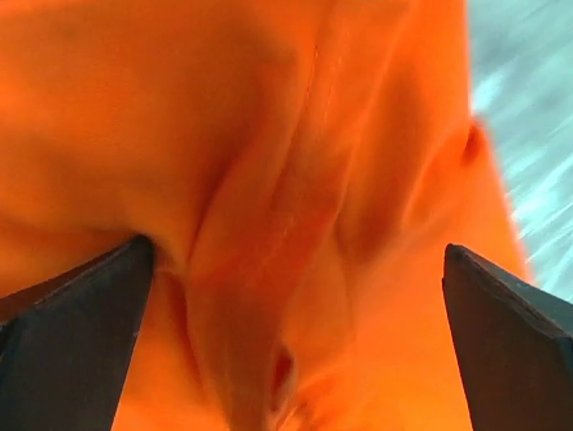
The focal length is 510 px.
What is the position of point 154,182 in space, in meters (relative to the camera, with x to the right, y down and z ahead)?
(-0.035, -0.009, 0.138)

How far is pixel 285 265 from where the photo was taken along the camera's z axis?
0.512 ft

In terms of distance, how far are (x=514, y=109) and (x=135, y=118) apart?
0.132 m

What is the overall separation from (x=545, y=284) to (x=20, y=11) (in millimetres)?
240

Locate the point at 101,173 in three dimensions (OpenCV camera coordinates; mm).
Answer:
(-47, -11, 132)

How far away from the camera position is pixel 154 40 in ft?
0.404

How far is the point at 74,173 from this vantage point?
0.131 meters

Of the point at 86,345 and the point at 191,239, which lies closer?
the point at 86,345

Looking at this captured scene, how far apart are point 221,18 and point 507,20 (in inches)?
3.77

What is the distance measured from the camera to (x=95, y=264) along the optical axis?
0.404ft

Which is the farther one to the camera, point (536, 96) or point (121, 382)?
point (536, 96)

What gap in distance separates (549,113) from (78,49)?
0.163 meters

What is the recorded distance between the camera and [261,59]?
133mm

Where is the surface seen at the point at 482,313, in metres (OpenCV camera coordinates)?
(0.044, 0.022, 0.111)

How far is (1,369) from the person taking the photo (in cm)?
8.4

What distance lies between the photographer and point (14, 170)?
127mm

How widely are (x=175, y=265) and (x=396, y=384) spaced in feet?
0.376

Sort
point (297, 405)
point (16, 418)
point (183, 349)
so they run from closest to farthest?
point (16, 418), point (183, 349), point (297, 405)

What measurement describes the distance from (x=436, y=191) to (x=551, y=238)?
8.8cm

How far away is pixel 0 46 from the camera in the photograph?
0.373 ft

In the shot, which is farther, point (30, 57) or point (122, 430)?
point (122, 430)

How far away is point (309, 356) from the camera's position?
7.28 inches

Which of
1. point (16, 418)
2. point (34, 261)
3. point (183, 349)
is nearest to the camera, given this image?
point (16, 418)
